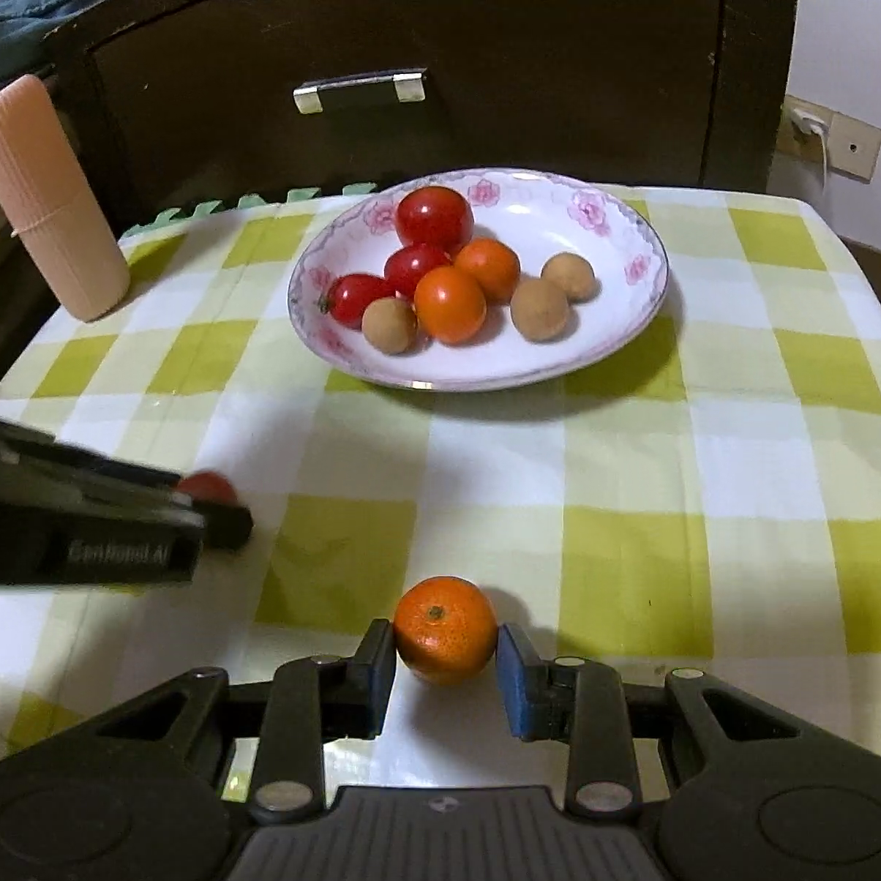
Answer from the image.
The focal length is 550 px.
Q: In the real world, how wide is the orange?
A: 0.032 m
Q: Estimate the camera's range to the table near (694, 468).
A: 0.204 m
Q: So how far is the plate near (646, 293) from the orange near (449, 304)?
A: 0.088 m
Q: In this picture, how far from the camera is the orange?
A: 0.226 m
